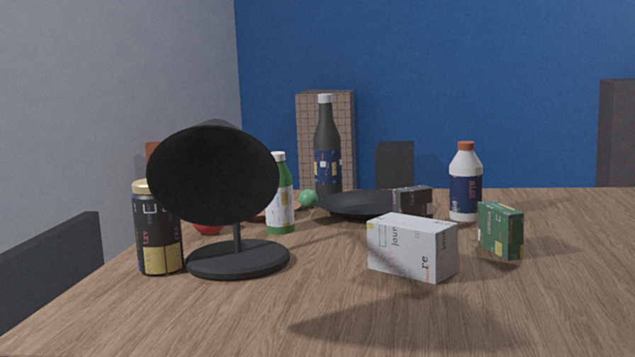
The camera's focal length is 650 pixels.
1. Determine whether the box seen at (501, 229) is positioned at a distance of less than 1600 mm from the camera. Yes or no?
Yes.
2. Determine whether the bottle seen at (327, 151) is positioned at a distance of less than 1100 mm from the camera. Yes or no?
No.
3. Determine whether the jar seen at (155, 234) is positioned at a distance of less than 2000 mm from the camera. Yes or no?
Yes.
